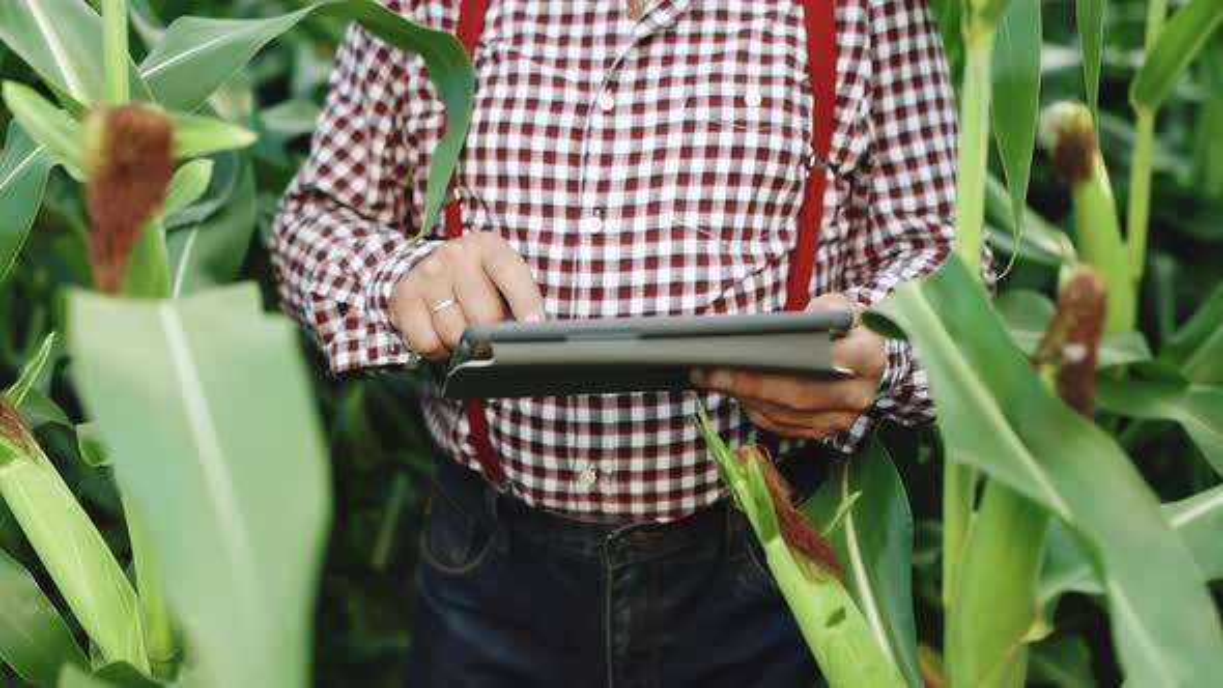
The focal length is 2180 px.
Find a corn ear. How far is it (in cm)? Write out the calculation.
Location: (1091, 206)
Edges: (1062, 102), (1130, 330)
Span in the image = √((1130 − 1062)² + (330 − 102)²) = 238 px
Physical span ≈ 16.8 cm
Distance = focal length × physical span ÷ span in the image = 2180 × 16.8 ÷ 238 = 153.9 cm
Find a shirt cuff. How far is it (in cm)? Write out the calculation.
Location: (372, 320)
Edges: (338, 376), (413, 243)
Span in the image = √((413 − 338)² + (376 − 243)²) = 153 px
Physical span ≈ 10.4 cm
Distance = focal length × physical span ÷ span in the image = 2180 × 10.4 ÷ 153 = 148.2 cm
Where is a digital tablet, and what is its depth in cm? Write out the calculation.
Location: (637, 353)
Edges: (446, 369), (848, 328)
Span in the image = √((848 − 446)² + (369 − 328)²) = 404 px
Physical span ≈ 22.5 cm
Distance = focal length × physical span ÷ span in the image = 2180 × 22.5 ÷ 404 = 121.4 cm
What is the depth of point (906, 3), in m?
1.47
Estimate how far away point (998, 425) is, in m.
1.15
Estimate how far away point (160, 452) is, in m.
1.02
